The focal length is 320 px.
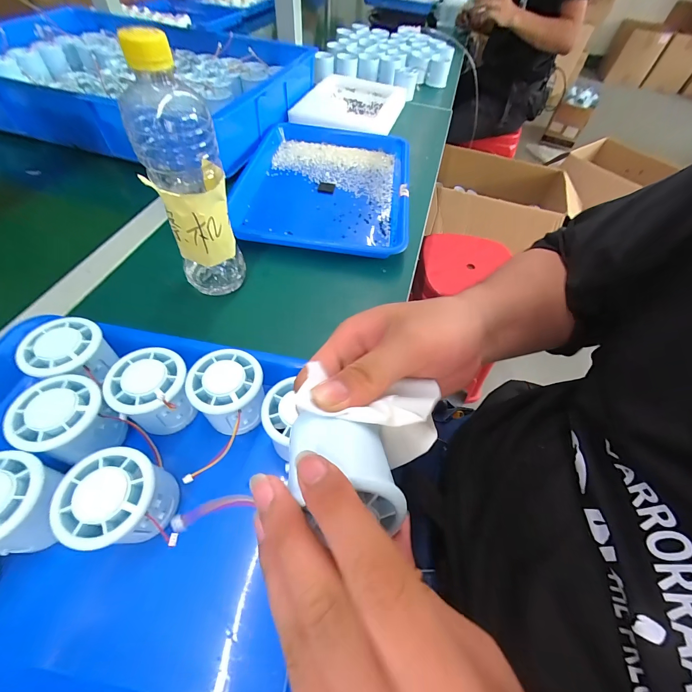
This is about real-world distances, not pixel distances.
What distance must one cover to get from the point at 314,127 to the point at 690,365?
0.632m

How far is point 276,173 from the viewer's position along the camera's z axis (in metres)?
0.536

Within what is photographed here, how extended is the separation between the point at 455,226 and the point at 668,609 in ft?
3.874

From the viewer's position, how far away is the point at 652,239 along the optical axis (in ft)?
0.711

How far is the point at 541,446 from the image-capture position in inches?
11.15

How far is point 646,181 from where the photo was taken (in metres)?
1.602

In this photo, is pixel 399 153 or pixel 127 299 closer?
pixel 127 299

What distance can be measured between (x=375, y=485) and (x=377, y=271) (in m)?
0.336

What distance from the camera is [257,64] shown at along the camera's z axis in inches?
25.56

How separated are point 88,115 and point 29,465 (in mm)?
527

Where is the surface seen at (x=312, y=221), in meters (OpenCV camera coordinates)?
(-0.049, -0.181, 0.469)

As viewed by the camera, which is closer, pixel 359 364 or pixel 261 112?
pixel 359 364

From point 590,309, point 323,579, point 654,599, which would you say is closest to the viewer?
point 323,579

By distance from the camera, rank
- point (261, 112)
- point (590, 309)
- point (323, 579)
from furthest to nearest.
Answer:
point (261, 112), point (590, 309), point (323, 579)

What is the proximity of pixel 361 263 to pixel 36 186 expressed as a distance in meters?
0.693

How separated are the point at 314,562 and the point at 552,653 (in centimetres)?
21.5

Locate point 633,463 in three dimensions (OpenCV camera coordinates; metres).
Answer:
(0.181, 0.074, 0.203)

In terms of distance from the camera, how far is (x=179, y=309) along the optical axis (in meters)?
0.376

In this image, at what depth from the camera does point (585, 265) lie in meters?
0.266

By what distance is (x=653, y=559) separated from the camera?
192 mm

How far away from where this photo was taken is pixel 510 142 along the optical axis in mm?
1483

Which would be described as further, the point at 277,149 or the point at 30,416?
the point at 277,149

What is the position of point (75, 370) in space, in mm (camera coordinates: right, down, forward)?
(-210, 19, 251)
